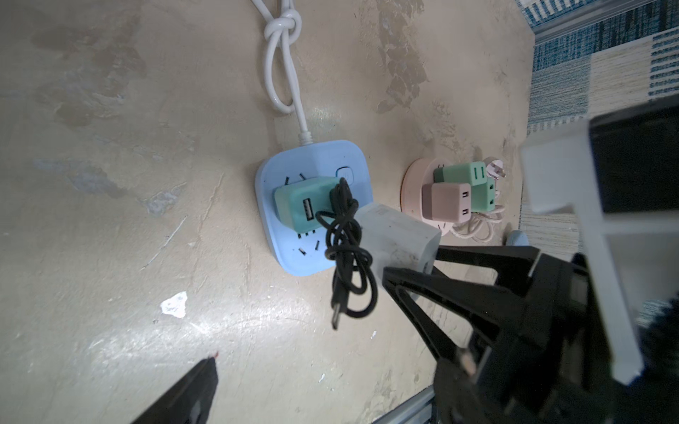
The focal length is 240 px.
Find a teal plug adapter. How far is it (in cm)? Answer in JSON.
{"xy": [482, 190], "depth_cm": 31.6}
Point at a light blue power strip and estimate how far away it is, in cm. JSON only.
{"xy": [336, 158], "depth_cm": 21.5}
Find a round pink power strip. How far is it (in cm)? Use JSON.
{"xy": [418, 177], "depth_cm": 31.1}
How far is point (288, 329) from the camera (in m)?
0.231
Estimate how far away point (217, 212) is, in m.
0.182
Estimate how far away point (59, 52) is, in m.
0.128
